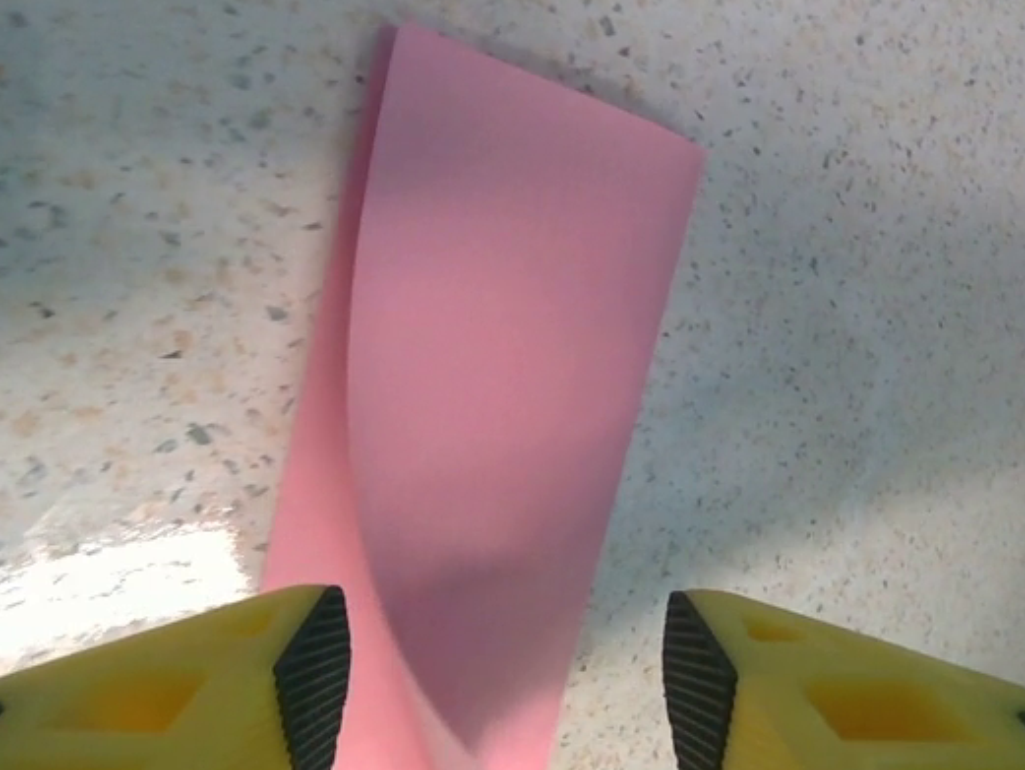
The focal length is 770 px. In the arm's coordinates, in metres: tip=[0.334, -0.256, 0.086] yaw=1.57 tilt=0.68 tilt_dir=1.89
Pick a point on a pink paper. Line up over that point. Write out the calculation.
Pink paper: pixel (516, 215)
Spot straight below the gripper: (279, 434)
Error right in the picture ≈ 0.058 m
Error up in the picture ≈ 0.039 m
Picture right, in the arm's axes = (cos(yaw), sin(yaw)) = (cos(1.57), sin(1.57)) = (0.001, 1.000)
Picture up, in the arm's axes = (-sin(yaw), cos(yaw)) = (-1.000, 0.001)
Move = error right × picture right + error up × picture up = 0.058 × (0.001, 1.000) + 0.039 × (-1.000, 0.001) = (-0.039, 0.058) m
New position = tip + move = (0.334, -0.256) + (-0.039, 0.058) = (0.295, -0.198) m
Distance to move = √((-0.039)² + 0.058²) = 0.070 m
Lined up before the move (within 0.02 m)? 0.070 ≥ 0.02, so no
